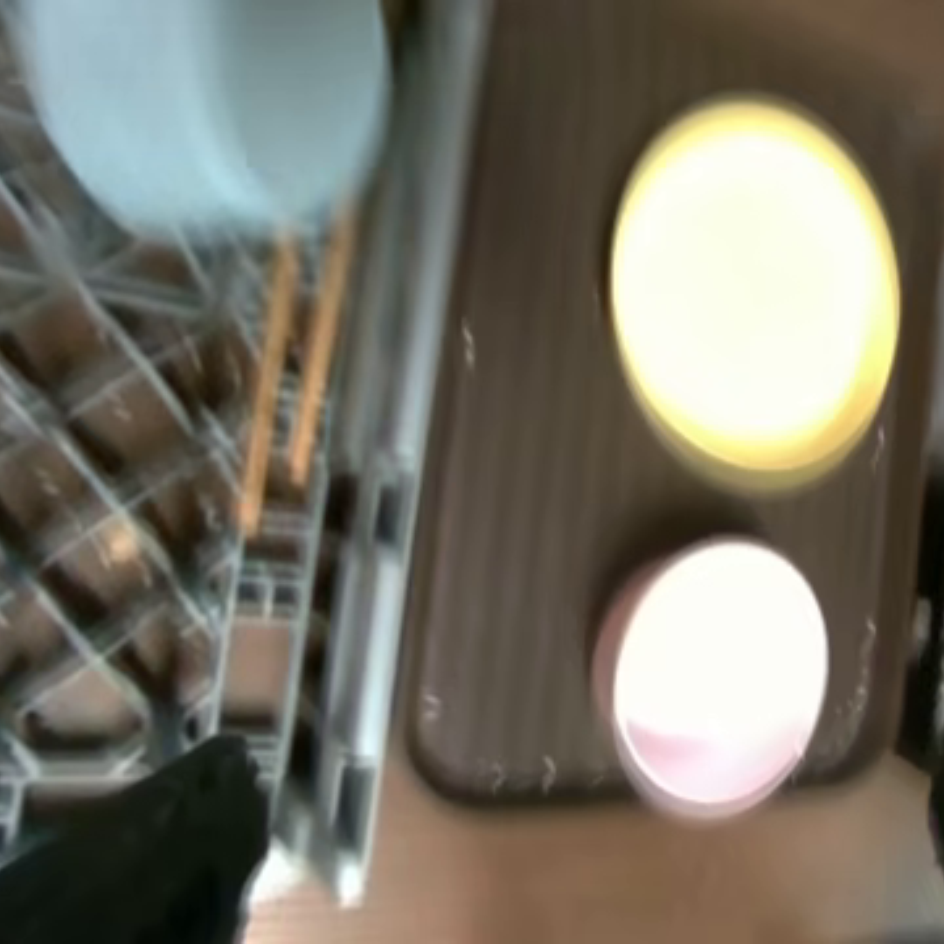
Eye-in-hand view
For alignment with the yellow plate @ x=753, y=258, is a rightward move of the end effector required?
Yes.
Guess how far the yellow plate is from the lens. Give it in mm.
448 mm.
